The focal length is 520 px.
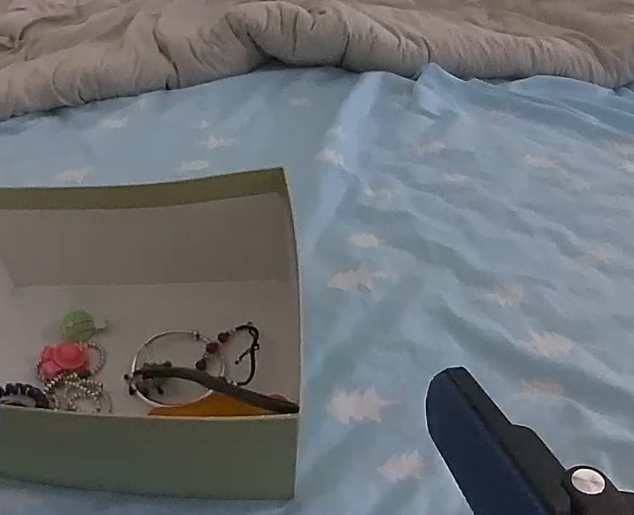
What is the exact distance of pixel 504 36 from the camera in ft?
2.20

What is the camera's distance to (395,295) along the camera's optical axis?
391 mm

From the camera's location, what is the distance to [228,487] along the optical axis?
0.25 meters

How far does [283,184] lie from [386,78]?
0.38 meters

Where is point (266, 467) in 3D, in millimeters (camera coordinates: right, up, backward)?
(-21, -101, -233)

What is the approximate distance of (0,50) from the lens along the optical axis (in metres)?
0.73

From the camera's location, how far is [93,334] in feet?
1.15

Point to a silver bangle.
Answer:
(166, 354)

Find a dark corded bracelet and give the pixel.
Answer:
[241, 341]

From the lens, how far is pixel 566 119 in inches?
23.52

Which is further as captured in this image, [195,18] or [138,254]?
[195,18]

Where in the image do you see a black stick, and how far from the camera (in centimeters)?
[212,383], 25.8 centimeters

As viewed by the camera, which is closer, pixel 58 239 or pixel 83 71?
pixel 58 239

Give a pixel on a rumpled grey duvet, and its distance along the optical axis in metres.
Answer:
(254, 32), 0.636 metres

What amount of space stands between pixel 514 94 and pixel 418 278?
37.5 cm

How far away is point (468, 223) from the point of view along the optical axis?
452 mm

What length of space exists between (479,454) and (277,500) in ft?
0.72

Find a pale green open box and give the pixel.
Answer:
[129,458]

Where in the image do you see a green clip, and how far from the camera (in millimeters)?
(83, 326), 348 millimeters

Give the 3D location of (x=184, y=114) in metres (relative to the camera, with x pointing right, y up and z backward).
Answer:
(-0.161, 0.176, -0.601)

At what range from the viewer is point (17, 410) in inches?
7.49

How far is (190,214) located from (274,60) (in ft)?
1.44

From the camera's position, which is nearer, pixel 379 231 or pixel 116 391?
pixel 116 391
